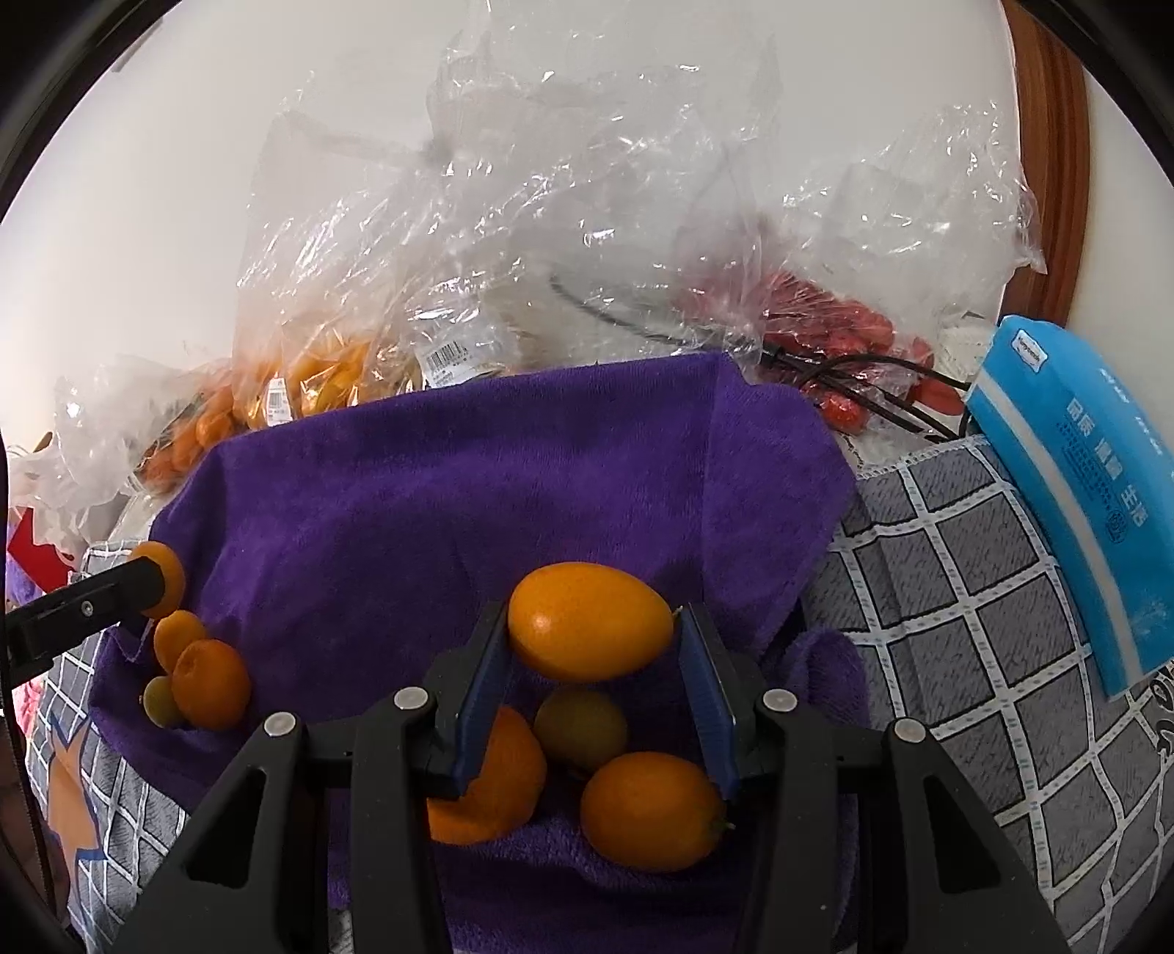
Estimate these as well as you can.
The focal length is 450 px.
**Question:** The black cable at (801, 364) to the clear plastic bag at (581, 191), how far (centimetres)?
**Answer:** 12.6

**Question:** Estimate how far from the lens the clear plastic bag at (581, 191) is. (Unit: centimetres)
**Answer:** 15.0

